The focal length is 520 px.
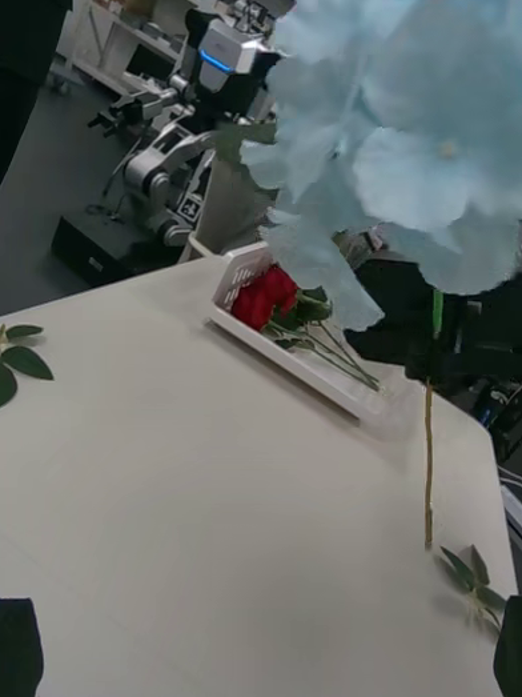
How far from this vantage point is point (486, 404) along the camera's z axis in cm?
130.3

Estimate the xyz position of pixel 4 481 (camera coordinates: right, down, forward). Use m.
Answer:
(-0.214, 0.111, 0.437)

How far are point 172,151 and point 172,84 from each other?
39.5 centimetres

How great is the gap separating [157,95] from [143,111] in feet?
0.478

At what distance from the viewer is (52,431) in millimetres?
509

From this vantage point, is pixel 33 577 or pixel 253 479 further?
pixel 253 479

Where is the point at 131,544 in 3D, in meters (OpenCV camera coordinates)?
(-0.110, 0.167, 0.445)

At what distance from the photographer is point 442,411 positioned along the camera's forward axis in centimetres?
107.4

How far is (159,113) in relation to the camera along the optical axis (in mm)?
2293

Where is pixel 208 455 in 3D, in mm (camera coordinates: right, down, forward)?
(-59, 121, 593)

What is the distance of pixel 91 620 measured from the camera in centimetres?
37.6

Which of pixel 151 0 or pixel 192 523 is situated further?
pixel 151 0

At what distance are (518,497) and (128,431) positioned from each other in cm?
276.4

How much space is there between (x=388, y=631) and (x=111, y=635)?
0.275m

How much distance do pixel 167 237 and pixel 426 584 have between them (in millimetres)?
2132

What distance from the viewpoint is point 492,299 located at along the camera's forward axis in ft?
0.886

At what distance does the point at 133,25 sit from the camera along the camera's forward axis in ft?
18.875

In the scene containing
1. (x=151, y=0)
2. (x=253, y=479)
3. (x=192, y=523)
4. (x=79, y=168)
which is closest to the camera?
(x=192, y=523)

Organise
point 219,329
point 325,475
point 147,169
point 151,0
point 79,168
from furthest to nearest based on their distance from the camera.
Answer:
point 151,0, point 79,168, point 147,169, point 219,329, point 325,475

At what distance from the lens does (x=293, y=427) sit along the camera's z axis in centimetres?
73.2

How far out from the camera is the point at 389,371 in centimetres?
101.7

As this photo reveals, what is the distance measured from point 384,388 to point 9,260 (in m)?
1.814

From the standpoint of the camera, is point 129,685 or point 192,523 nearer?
point 129,685
